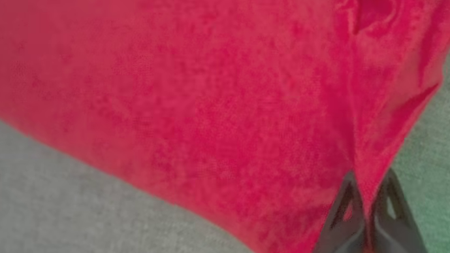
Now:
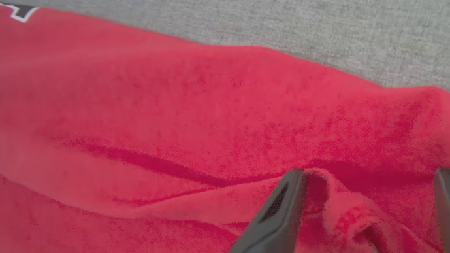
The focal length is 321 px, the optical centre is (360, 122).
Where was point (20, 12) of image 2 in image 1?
out of view
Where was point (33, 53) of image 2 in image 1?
out of view
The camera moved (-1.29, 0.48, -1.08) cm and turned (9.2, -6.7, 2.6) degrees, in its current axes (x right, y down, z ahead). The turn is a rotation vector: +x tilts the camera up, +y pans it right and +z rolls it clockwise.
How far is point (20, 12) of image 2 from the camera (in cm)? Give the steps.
Match in image 1: out of view, so can't triangulate
Depth by eye ≈ 15.0 cm
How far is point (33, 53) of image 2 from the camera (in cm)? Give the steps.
Match in image 1: out of view, so can't triangulate
Depth by eye ≈ 14.6 cm
